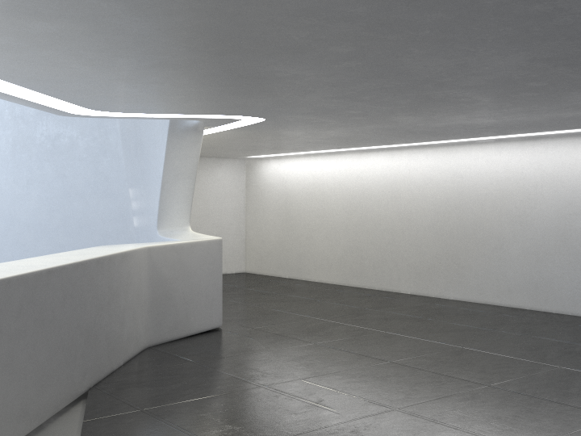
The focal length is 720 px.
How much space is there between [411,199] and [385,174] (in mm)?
1119

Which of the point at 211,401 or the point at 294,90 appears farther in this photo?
the point at 294,90

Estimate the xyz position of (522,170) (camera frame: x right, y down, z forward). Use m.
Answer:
(5.25, -1.07, 16.20)

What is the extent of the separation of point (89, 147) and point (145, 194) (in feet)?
9.33

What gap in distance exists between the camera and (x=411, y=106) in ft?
36.0

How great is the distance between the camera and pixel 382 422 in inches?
309

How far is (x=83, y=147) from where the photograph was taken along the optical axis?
17.9 m

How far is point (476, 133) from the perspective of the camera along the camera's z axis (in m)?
15.1

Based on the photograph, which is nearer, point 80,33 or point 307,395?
point 80,33

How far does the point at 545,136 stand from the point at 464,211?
9.24 ft

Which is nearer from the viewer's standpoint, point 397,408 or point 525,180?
point 397,408

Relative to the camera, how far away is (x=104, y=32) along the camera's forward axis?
591 centimetres

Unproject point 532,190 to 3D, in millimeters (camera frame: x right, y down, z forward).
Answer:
(5417, -606, 16003)

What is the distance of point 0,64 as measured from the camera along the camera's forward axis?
7.04 m

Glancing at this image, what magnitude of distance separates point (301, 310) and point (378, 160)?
5591 mm

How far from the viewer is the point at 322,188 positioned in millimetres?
21336

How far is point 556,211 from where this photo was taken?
1557cm

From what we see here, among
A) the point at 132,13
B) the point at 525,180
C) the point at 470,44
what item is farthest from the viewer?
the point at 525,180

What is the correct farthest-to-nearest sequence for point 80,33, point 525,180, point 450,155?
1. point 450,155
2. point 525,180
3. point 80,33

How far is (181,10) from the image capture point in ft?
17.5

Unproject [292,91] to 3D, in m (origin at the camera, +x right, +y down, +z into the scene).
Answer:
(0.03, -1.70, 9.62)

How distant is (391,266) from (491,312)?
398 cm

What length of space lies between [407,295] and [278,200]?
618 centimetres
